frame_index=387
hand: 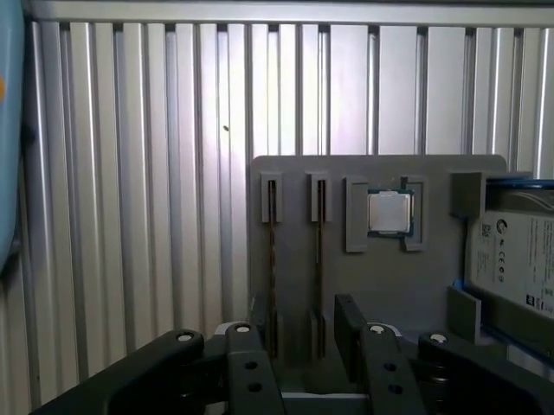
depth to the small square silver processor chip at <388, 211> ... 26.3 cm.
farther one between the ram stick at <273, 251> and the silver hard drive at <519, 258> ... The ram stick.
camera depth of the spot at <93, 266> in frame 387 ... 27.4 cm.
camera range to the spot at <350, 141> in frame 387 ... 27.3 cm.
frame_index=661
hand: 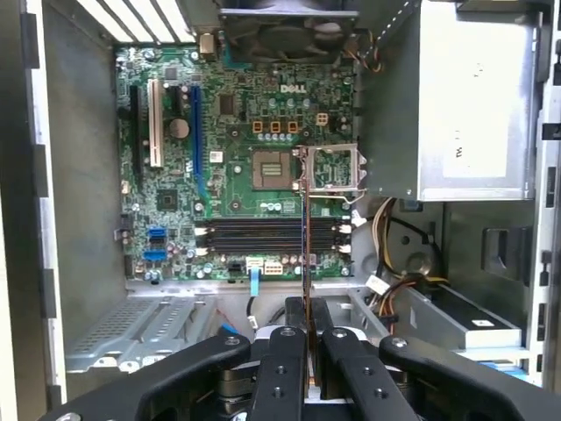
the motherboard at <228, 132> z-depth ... 36.0 cm.
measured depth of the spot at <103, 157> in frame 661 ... 33.0 cm.
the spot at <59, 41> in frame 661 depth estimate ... 26.1 cm.
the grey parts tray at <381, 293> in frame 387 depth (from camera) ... 27.6 cm.
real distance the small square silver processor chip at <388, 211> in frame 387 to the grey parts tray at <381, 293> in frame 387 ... 6.8 cm.
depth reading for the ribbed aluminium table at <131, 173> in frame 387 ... 26.9 cm.
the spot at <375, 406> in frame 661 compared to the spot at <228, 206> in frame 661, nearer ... The spot at <375, 406> in frame 661.
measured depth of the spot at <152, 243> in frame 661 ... 36.6 cm.
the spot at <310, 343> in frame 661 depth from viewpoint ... 13.6 cm.
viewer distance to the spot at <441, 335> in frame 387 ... 11.3 cm.
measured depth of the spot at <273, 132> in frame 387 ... 27.1 cm.
